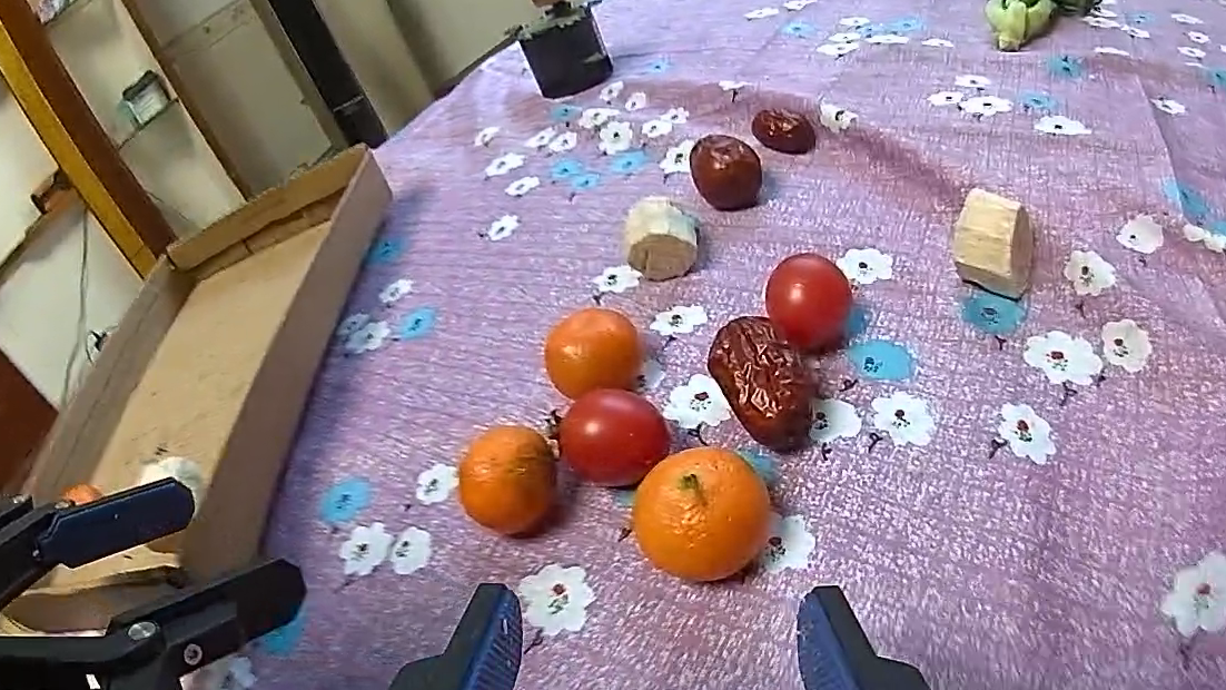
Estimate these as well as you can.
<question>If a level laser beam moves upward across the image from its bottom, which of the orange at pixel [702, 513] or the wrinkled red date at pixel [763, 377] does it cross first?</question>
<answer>the orange</answer>
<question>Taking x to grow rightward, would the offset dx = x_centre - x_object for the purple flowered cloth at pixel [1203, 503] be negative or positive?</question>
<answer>negative</answer>
